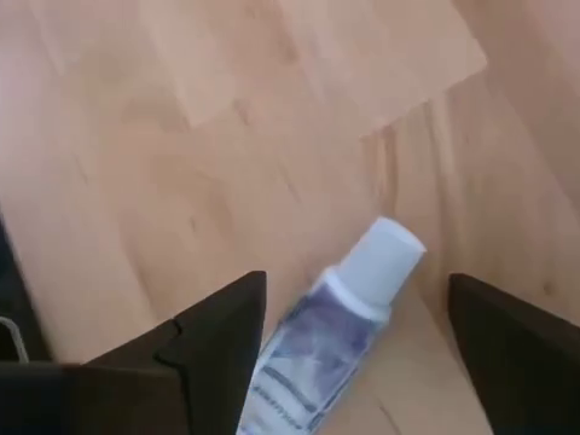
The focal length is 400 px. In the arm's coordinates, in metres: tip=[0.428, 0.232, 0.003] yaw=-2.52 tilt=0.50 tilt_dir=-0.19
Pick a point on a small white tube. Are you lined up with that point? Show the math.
Small white tube: at (331, 315)
Going straight down, the gripper lands at: (366, 286)
Gap right in the picture ≈ -0.007 m
Gap up in the picture ≈ -0.007 m
Picture right, in the arm's axes = (cos(yaw), sin(yaw)) = (cos(-2.52), sin(-2.52)) = (-0.813, -0.582)
Picture up, in the arm's axes = (-sin(yaw), cos(yaw)) = (0.582, -0.813)
Move = gap right × picture right + gap up × picture up = -0.007 × (-0.813, -0.582) + (-0.007) × (0.582, -0.813) = (0.002, 0.010) m
Target = tip + move = (0.428, 0.232) + (0.002, 0.010) = (0.430, 0.242) m
Length of the move = √(0.002² + 0.010²) = 0.010 m
Lined up (within 0.02 m)? 0.010 < 0.02, so yes
